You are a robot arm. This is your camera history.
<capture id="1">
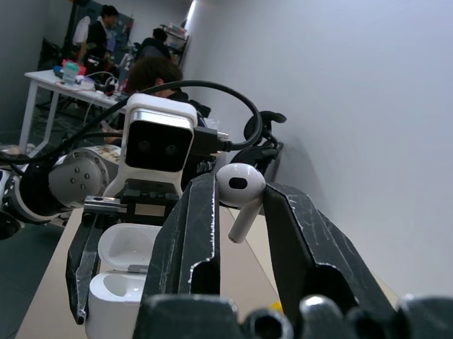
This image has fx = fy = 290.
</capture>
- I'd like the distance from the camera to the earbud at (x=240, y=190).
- 100 millimetres
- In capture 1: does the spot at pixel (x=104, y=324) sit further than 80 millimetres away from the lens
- Yes
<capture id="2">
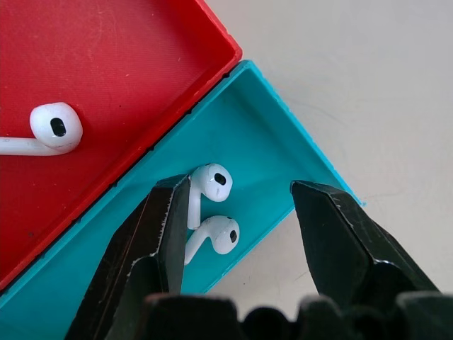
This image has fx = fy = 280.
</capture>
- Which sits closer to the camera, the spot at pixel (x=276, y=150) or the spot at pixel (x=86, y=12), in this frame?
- The spot at pixel (x=86, y=12)
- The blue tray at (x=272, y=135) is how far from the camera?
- 123 millimetres
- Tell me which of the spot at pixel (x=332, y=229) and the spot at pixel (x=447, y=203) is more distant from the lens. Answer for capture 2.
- The spot at pixel (x=447, y=203)
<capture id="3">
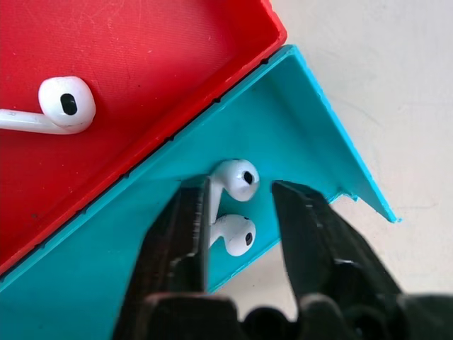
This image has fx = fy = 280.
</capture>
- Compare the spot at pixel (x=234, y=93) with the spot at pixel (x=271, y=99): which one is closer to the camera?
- The spot at pixel (x=234, y=93)
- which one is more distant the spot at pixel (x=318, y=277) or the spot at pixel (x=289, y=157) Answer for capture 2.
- The spot at pixel (x=289, y=157)
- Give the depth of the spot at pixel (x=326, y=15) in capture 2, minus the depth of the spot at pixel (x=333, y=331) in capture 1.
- 74 millimetres
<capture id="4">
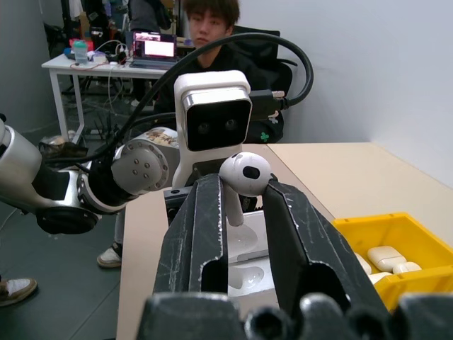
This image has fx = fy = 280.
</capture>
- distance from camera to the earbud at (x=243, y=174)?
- 97 millimetres
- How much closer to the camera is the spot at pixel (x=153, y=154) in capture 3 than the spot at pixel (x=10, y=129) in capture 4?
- 182 millimetres
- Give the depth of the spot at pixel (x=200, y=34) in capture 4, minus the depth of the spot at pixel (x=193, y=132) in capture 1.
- 745 millimetres
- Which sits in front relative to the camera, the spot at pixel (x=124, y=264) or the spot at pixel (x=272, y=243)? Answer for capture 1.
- The spot at pixel (x=272, y=243)
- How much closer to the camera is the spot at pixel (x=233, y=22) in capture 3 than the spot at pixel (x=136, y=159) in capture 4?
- 178 millimetres
